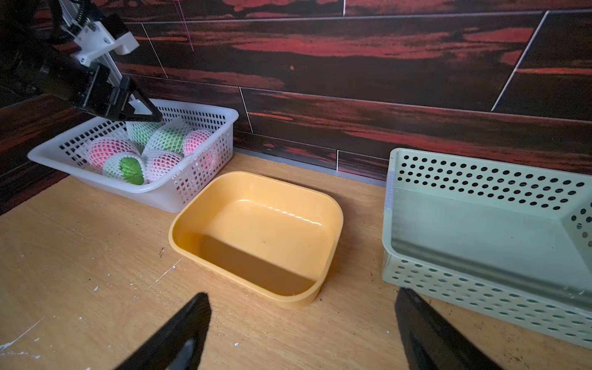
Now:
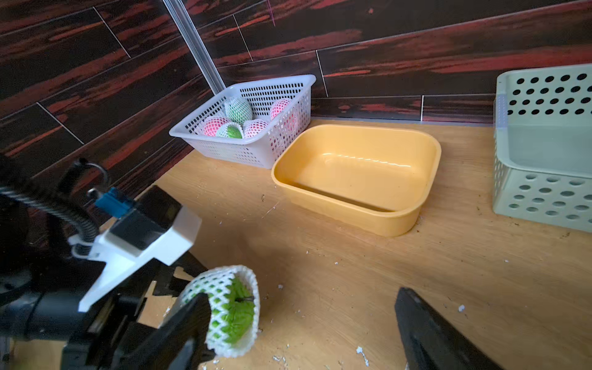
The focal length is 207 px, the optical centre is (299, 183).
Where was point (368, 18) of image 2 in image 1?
[289, 73]
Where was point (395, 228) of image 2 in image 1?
[297, 305]
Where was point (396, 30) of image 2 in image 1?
[314, 90]
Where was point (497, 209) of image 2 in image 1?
[384, 277]
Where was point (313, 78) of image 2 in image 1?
[235, 114]
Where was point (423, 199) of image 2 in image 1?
[324, 277]
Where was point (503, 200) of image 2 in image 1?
[387, 272]
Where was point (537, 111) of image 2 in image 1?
[417, 181]
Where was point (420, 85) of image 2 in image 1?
[334, 141]
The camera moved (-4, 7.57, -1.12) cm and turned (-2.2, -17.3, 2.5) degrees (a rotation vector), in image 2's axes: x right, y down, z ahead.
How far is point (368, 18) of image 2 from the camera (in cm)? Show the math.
Match in image 1: (289, 73)
Lens distortion: small, but non-square pixels can throw off triangulation
Estimated depth ≈ 38.2 cm
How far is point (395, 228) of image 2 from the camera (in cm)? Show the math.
Match in image 1: (297, 305)
Lens distortion: small, but non-square pixels can throw off triangulation
Estimated depth ≈ 25.7 cm
